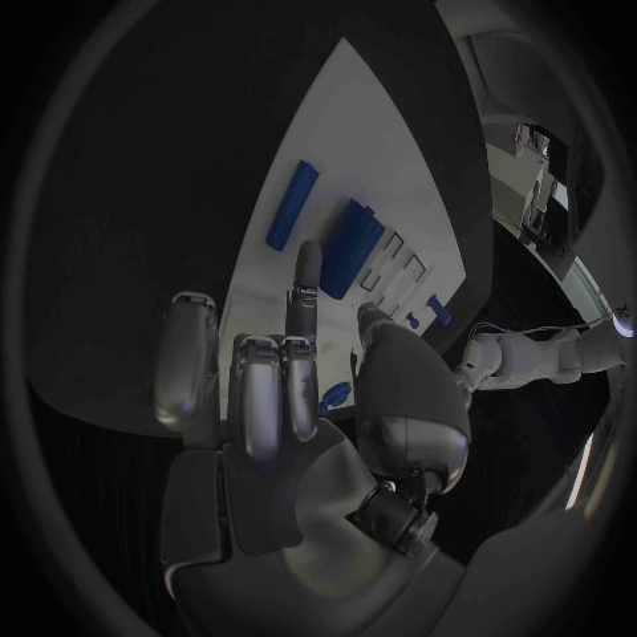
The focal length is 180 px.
Estimate, in the real 3D scene, the distance from the surface at (x=181, y=271) to the surface at (x=278, y=266). Tell me briefly.
approx 0.078 m
Let me check the distance from the surface at (x=162, y=307) to the surface at (x=420, y=254). Tell me briefly.
~0.283 m
distance from camera to the surface at (x=181, y=271)? Tell me briefly.
Its depth is about 0.113 m.
how far between the surface at (x=202, y=197) and the surface at (x=252, y=279)
Tell me briefly.
0.064 m
What is the depth value of the surface at (x=278, y=266)? Tell me briefly.
It's 0.141 m away.
Range to the surface at (x=162, y=307)? Tell me briefly.
Approximately 0.122 m.
Given 0.16 m, is the surface at (x=420, y=254) nearer the camera than that?
No
How much farther into the scene does the surface at (x=252, y=279) lie than the surface at (x=202, y=197)? Tell me briefly.
Just about 0.046 m.
